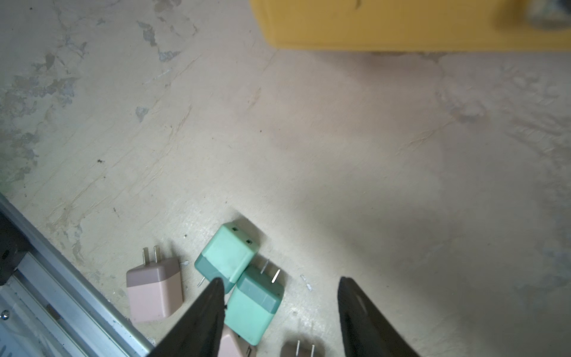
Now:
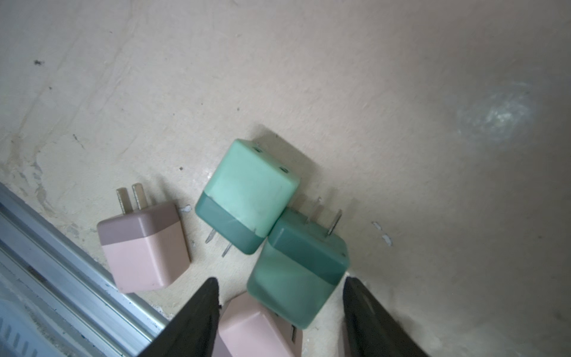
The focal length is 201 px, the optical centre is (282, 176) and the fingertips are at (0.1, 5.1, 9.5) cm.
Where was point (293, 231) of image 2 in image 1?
[251, 280]
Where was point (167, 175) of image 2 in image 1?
[175, 239]
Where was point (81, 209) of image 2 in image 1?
[106, 260]
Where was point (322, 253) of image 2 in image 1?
[268, 294]
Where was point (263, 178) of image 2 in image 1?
[236, 247]
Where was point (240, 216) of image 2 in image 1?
[221, 269]
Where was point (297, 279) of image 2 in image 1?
[251, 311]
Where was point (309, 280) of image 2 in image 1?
[258, 311]
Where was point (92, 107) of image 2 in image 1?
[131, 192]
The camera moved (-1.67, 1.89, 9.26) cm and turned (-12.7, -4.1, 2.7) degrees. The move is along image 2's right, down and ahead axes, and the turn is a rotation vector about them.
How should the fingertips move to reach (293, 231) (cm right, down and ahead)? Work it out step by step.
Match in image 1: (251, 280)
Lens distortion: small
With the camera's turn undone = (251, 280) rotated by (12.7, 4.1, -2.7) degrees = (271, 229)
Parallax in x = 271 - 293 = -22 px
Pixels from centre = 271 - 282 = -11 px
Depth = (focal length * move right - pixels from centre * move ahead) / parallax = (201 * (-1.67) - (-11) * 9.26) / (-22) = (-335.67 - (-101.86)) / (-22) = -233.81 / (-22) = 10.6 cm
Right of the camera: about 0.6 cm
Down from the camera: about 2.7 cm
From the fingertips = (right, down, depth) - fingertips = (0.6, 2.7, 10.6) - (0.1, 5.1, 9.5) = (0.5, -2.4, 1.1) cm
Would closing now pinch that exact spot? no
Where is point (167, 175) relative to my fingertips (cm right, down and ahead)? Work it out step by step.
Match in image 1: (175, 239)
Lens distortion: small
With the camera's turn undone = (175, 239) rotated by (12.7, 4.1, -2.7) degrees = (199, 195)
Parallax in x = 199 - 167 = 32 px
Pixels from centre = 199 - 282 = -83 px
Depth = (focal length * move right - pixels from centre * move ahead) / parallax = (201 * (-1.67) - (-83) * 9.26) / 32 = (-335.67 - (-768.58)) / 32 = 432.91 / 32 = 13.5 cm
Right of the camera = (x - centre x) * depth / focal length = (167 - 282) * 13.5 / 201 = -7.7 cm
Down from the camera = (y - centre y) * depth / focal length = (175 - 176) * 13.5 / 201 = -0.1 cm
From the fingertips = (right, down, depth) - fingertips = (-7.7, -0.1, 13.5) - (0.1, 5.1, 9.5) = (-7.8, -5.2, 4.0) cm
Would closing now pinch that exact spot? no
